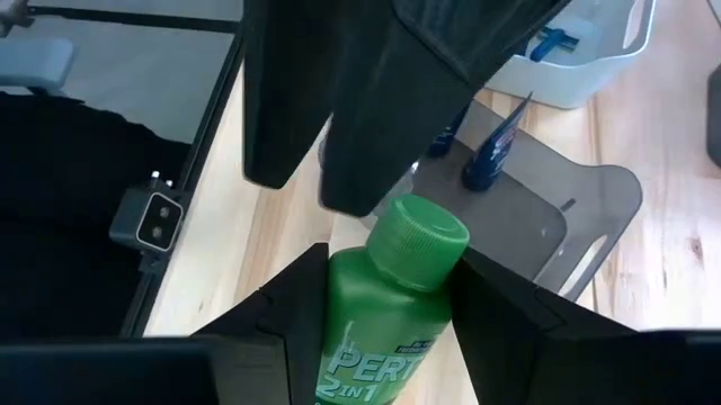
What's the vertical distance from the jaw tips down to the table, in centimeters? Approximately 20.5 cm.
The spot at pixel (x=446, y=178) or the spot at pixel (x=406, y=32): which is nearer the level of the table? The spot at pixel (x=446, y=178).
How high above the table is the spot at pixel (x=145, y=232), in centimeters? Approximately 4.5 cm.
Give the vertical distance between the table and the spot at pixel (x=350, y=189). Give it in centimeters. Approximately 24.7 cm.
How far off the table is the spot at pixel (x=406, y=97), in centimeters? Approximately 25.6 cm.
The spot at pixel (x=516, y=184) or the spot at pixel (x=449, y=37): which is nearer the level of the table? The spot at pixel (x=516, y=184).
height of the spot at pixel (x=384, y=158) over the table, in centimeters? Approximately 24.9 cm.
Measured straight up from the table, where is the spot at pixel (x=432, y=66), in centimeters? Approximately 25.8 cm.
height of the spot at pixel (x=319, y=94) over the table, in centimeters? Approximately 22.5 cm.
